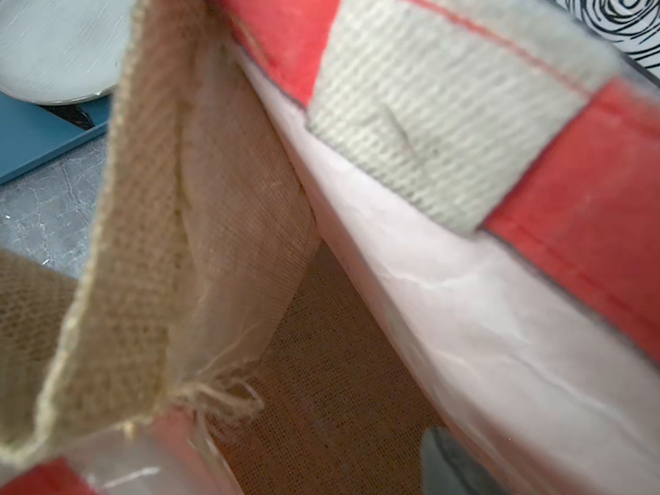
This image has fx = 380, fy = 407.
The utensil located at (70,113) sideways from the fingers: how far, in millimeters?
left: 208
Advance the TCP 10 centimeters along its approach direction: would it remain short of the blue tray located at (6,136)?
Yes.
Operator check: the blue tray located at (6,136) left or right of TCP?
left
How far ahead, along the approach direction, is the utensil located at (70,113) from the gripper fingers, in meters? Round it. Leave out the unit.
0.31
